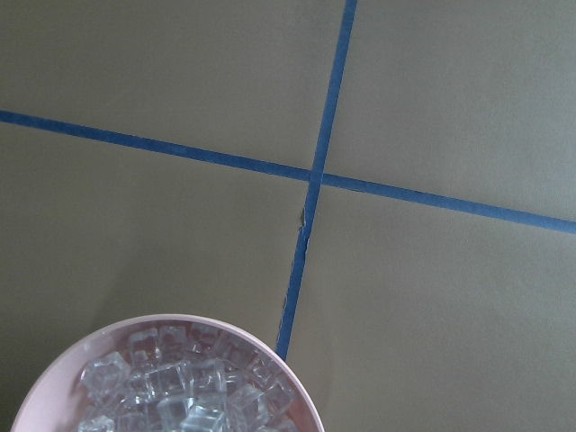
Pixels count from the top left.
> Can you estimate how far pixel column 164, row 67 is from pixel column 518, row 289?
A. 36.2 cm
B. 52.2 cm
A. 36.2 cm
> Estimate depth: pixel column 498, row 271.
A. 53.4 cm
B. 23.5 cm
C. 35.4 cm
C. 35.4 cm
> Report the depth value at pixel column 521, row 40.
A. 17.8 cm
B. 75.6 cm
C. 156.1 cm
D. 36.7 cm
D. 36.7 cm
> Estimate the distance between the camera and pixel column 297, row 86.
A. 52.1 cm
B. 25.7 cm
C. 36.6 cm
C. 36.6 cm
